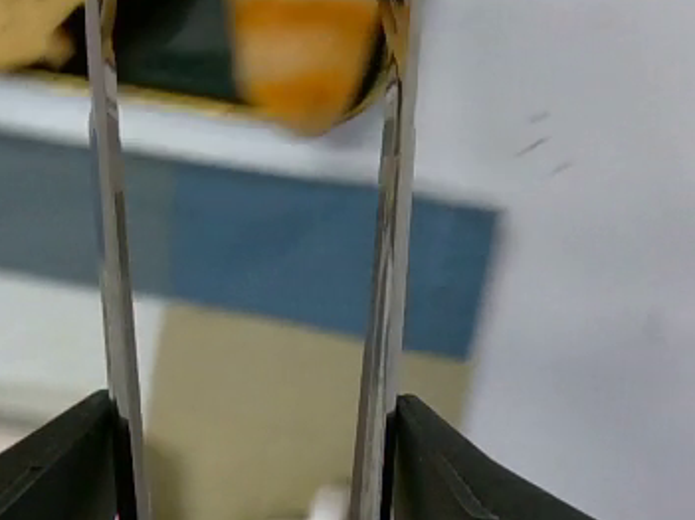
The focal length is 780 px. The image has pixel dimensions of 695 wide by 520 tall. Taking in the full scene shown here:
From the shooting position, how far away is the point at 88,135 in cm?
32.7

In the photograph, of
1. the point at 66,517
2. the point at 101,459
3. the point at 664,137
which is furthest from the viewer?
the point at 664,137

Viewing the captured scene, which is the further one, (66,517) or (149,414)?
(149,414)

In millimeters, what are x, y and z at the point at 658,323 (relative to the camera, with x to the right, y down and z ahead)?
(124, 26, 320)

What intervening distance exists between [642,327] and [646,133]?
7.7 cm

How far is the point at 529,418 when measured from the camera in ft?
1.063

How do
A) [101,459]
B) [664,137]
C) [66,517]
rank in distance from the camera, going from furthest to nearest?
[664,137] → [101,459] → [66,517]

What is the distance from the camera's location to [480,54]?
0.323 meters

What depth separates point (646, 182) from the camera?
1.049ft

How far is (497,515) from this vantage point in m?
0.087

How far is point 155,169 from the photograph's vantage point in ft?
1.062

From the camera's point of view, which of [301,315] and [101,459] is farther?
[301,315]

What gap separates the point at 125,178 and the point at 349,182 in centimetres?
9.4

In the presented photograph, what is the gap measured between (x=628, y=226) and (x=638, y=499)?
0.112 metres

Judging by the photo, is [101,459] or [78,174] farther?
[78,174]

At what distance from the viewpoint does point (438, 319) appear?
31.5cm

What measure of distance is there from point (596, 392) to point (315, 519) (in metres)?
0.126

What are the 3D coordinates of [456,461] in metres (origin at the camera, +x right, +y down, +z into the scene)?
(0.015, 0.028, 0.106)

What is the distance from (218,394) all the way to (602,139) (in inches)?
7.43

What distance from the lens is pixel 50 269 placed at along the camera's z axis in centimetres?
33.1

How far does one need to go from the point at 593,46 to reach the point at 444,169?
74 mm

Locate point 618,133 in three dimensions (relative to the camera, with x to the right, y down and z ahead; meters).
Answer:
(0.107, -0.050, 0.320)

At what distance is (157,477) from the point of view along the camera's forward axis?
0.332m
